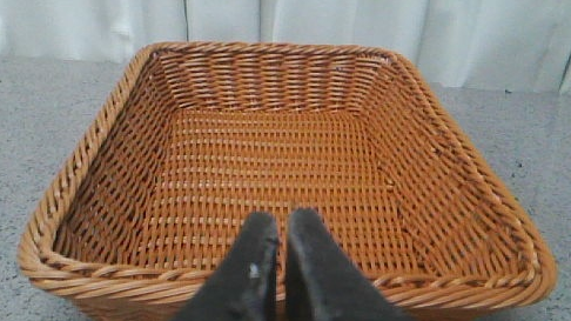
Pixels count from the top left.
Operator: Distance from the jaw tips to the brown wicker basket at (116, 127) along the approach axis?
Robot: 25.9 cm
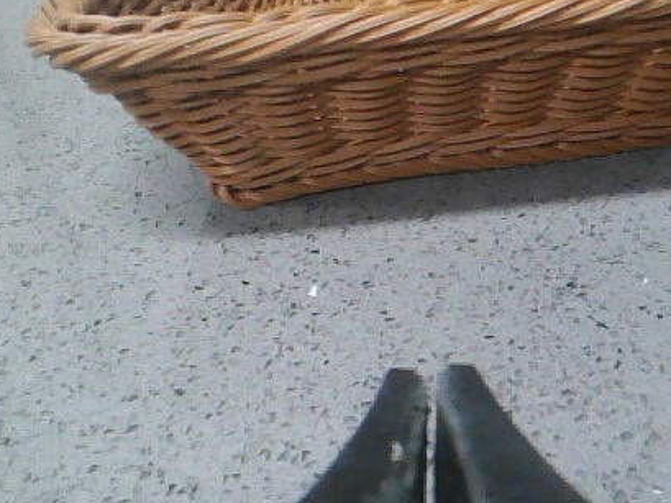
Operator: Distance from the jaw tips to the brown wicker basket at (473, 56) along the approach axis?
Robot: 11.3 cm
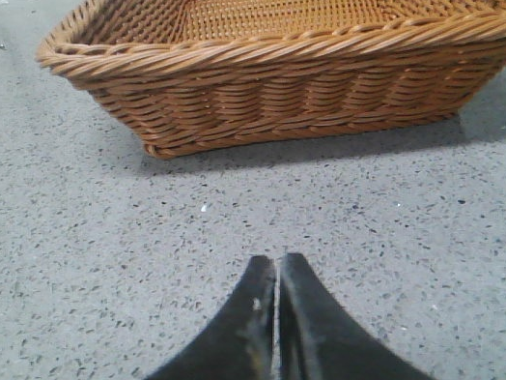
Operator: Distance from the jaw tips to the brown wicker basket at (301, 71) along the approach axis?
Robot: 11.3 cm
